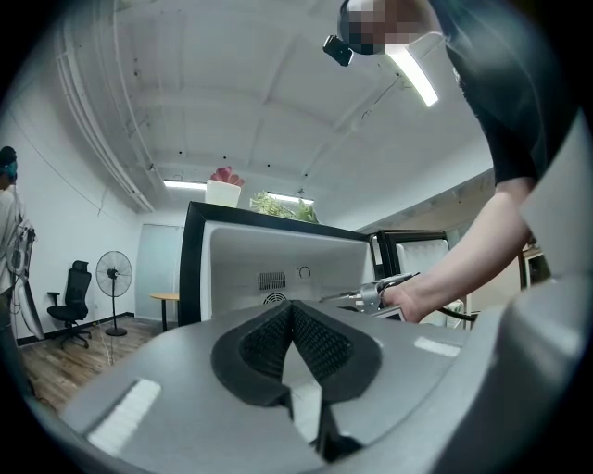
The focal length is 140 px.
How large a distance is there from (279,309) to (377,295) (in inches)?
7.02

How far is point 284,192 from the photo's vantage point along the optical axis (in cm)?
452.6

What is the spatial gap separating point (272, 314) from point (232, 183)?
19.4cm

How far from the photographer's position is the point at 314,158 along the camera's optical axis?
11.225 feet

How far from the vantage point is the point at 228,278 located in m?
0.328

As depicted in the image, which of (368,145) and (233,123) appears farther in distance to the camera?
(368,145)

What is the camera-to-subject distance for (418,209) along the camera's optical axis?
2829 mm

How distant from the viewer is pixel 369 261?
35.1 cm

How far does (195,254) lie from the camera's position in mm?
129

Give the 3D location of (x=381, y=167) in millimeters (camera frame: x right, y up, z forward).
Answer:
(2363, 1918, 3323)

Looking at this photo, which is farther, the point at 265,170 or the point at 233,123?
the point at 265,170

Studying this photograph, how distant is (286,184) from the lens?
13.904 feet

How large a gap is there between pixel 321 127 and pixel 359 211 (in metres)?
2.560

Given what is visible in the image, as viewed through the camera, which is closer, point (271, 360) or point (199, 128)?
point (271, 360)

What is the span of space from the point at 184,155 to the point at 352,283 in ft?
13.988

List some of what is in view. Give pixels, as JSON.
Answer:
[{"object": "fridge", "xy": [270, 255]}]

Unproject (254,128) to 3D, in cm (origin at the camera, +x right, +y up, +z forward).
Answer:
(-88.3, 225.9, 244.2)

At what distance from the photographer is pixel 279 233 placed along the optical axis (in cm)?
20.2
